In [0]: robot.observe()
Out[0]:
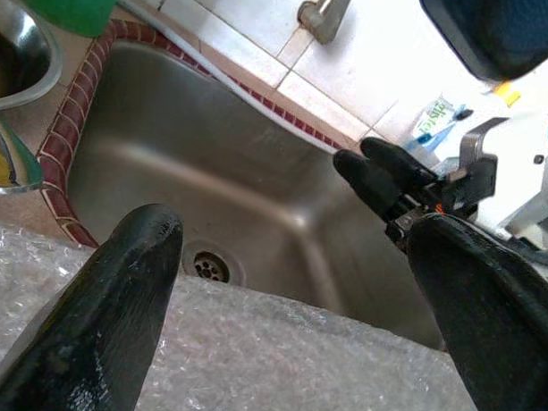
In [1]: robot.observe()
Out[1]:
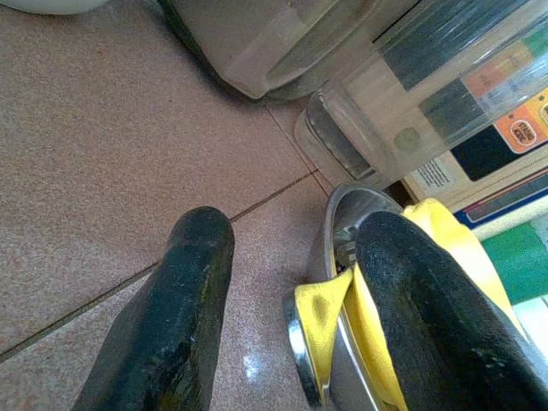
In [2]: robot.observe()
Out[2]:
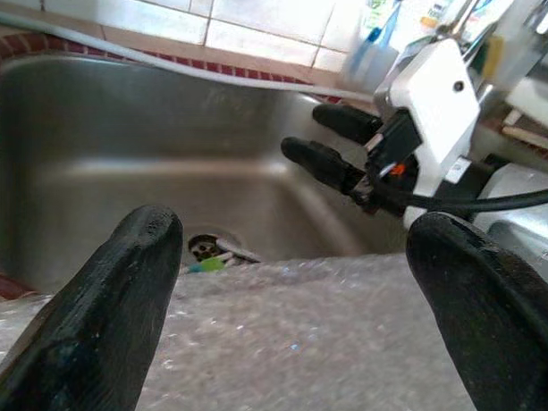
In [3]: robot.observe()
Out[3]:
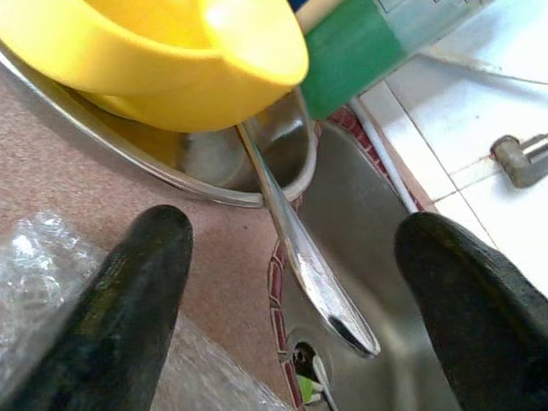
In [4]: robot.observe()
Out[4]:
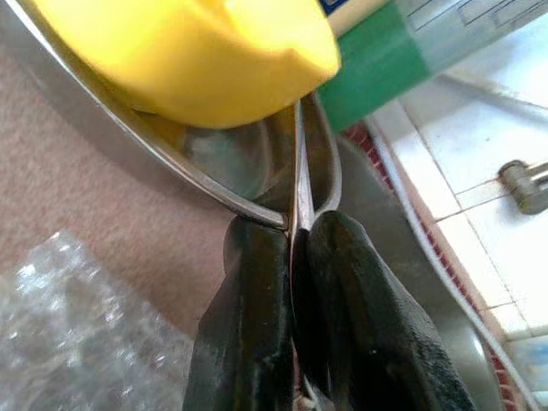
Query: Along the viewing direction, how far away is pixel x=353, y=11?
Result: 9.1 in
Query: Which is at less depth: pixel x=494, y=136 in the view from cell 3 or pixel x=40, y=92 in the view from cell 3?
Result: Pixel x=40, y=92 in the view from cell 3
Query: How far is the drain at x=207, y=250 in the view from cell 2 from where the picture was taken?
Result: 17.3 in
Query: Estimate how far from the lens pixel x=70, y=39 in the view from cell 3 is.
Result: 3.1 in
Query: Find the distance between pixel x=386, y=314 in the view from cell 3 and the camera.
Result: 20.8 in
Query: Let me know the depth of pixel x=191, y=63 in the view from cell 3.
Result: 3.5 in
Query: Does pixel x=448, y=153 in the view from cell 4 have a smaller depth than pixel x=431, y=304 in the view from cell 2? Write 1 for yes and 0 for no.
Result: 0
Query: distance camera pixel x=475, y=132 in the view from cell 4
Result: 16.8 in
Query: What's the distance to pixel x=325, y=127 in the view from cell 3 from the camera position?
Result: 14.1 in
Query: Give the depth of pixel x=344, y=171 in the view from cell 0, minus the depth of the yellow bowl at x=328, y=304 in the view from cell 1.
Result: 5.7 in
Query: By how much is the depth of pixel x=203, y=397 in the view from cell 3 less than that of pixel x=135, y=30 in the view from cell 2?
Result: 14.1 in
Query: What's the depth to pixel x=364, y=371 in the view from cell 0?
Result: 7.5 in
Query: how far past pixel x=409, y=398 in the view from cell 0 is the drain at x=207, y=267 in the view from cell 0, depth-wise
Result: 9.8 in
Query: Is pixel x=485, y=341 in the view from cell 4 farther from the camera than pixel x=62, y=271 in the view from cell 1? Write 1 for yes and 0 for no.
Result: 1
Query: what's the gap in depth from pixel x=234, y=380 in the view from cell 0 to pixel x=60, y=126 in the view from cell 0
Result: 2.6 in
